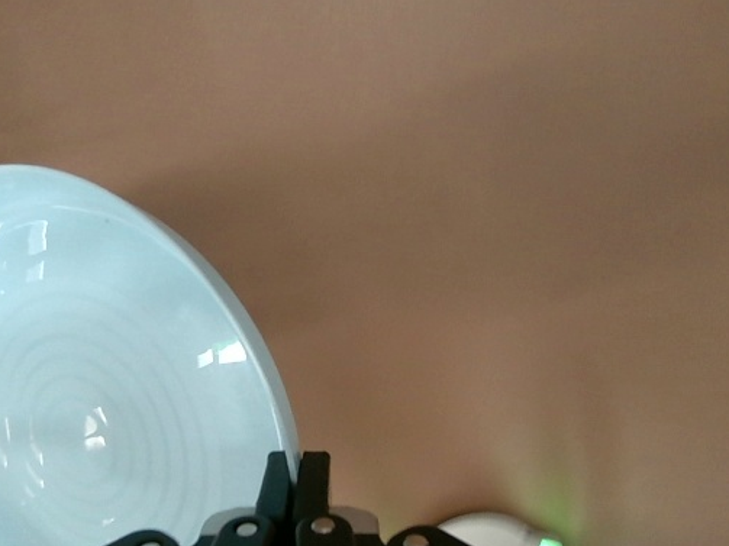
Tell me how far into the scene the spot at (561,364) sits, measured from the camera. About 54.0 centimeters
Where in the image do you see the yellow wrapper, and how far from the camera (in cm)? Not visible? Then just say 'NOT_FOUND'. NOT_FOUND
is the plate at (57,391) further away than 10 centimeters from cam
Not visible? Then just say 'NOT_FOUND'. Yes
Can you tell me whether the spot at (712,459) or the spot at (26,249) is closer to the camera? The spot at (26,249)
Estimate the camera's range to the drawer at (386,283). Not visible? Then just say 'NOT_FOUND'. NOT_FOUND
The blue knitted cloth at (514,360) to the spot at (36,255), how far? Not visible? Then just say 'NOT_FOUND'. NOT_FOUND
